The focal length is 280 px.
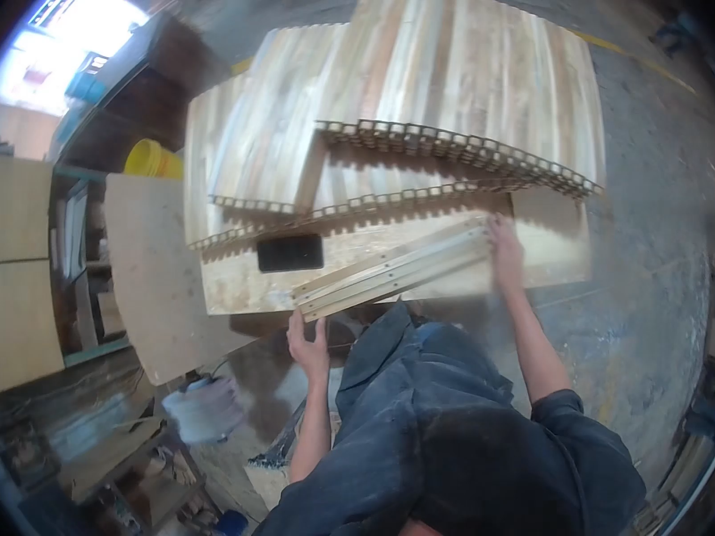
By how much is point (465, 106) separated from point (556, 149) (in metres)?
0.173

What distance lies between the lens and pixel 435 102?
0.375m

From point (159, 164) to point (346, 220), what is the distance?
1.601m

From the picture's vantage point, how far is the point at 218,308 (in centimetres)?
64.8

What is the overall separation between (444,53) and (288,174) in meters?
0.363

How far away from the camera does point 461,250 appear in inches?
21.09

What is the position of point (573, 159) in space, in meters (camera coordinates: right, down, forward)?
(0.371, -0.195, 0.340)

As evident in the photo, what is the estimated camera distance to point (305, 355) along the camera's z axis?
0.523 meters

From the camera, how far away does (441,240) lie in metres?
0.542

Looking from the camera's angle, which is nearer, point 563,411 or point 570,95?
point 563,411

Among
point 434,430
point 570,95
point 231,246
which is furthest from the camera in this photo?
point 231,246

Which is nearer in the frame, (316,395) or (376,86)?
(376,86)

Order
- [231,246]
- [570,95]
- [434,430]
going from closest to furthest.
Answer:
[434,430] < [570,95] < [231,246]

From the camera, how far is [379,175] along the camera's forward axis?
0.493 metres

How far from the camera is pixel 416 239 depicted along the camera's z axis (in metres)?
0.557

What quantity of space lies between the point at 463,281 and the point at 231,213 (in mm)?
516

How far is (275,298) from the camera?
0.622m

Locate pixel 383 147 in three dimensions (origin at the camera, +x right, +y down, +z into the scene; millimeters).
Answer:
(47, -225, 478)

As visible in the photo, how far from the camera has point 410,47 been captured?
0.374 metres

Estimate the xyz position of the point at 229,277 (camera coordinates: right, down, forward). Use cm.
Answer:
(-32.4, 2.2, 64.2)

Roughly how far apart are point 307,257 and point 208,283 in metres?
0.295

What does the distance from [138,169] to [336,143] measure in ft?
5.804

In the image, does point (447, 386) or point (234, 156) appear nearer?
point (447, 386)
